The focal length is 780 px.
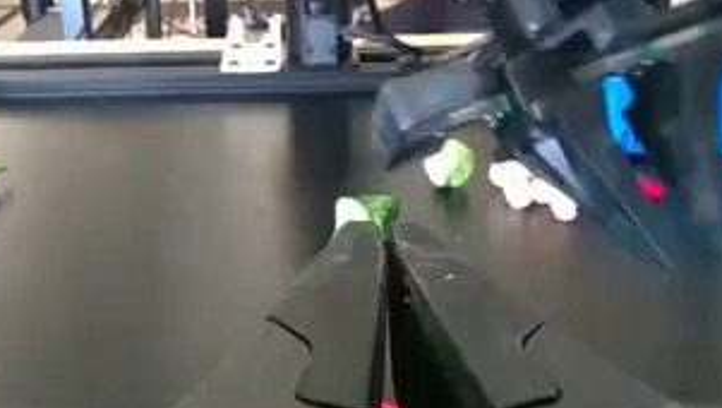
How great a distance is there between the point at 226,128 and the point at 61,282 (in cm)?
20.5

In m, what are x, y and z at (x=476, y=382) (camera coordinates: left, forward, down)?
(-0.010, 0.068, 0.015)

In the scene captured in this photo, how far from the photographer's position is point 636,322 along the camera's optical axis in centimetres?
35.0

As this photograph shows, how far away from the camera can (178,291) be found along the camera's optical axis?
0.363m

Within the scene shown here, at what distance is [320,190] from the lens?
0.462 m

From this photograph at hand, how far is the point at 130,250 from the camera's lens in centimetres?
39.6

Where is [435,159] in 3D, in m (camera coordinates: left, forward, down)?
(-0.044, 0.467, -0.027)

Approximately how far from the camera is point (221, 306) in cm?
35.4

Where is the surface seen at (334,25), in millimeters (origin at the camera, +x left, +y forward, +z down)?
(22, 625, -146)

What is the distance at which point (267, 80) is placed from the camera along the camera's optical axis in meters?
0.612

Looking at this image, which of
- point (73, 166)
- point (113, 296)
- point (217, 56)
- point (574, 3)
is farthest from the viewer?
point (217, 56)

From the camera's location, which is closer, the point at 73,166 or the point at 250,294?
the point at 250,294

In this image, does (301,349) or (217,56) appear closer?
(301,349)

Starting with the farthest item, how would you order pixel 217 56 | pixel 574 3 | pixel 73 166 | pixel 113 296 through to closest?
1. pixel 217 56
2. pixel 73 166
3. pixel 113 296
4. pixel 574 3

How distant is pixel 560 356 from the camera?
7.1 cm

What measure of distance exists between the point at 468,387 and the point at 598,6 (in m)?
0.239

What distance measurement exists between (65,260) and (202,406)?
0.356 m

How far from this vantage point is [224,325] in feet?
1.119

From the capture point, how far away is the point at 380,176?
0.479m

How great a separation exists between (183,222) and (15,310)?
10.3cm

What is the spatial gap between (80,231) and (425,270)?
0.360m
